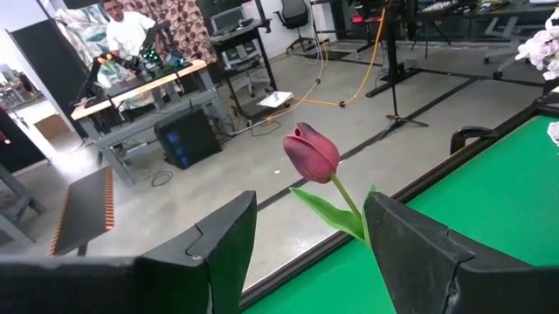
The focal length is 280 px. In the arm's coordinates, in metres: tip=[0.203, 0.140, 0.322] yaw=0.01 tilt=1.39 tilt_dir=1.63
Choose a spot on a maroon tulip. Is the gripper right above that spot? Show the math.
Maroon tulip: at (311, 153)
Spot straight below the gripper: below the picture
Offset right in the picture: about 0.004 m
Offset up in the picture: about 0.091 m
Picture right, in the arm's axes = (cos(yaw), sin(yaw)) = (cos(0.01), sin(0.01)) = (1.000, 0.010)
Picture up, in the arm's axes = (-sin(yaw), cos(yaw)) = (-0.010, 1.000)
Move = offset right * picture right + offset up * picture up = 0.004 * (1.000, 0.010) + 0.091 * (-0.010, 1.000) = (0.003, 0.091) m
Goal = tip + move = (0.203, 0.140) + (0.003, 0.091) = (0.206, 0.231) m
Distance to move = sqrt(0.003^2 + 0.091^2) = 0.091 m
Lined up (within 0.02 m)? 0.091 >= 0.02, so no
